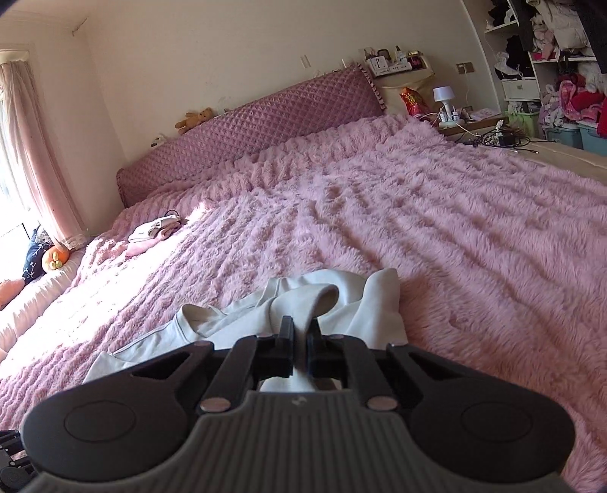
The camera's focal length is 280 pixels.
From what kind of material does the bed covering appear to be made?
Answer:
It appears to be made of a fluffy, faux-fur-like fabric.
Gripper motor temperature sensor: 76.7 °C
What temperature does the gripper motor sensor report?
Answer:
The gripper motor sensor reports a temperature of 76.7 °C.
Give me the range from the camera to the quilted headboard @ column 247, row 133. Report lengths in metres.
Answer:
roughly 1.72m
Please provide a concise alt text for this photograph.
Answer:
A robotic gripper holds part of a pale garment above a large bed in a bedroom.
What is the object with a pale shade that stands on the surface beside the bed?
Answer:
It is a small lamp.
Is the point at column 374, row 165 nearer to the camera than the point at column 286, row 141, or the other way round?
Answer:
the point at column 374, row 165
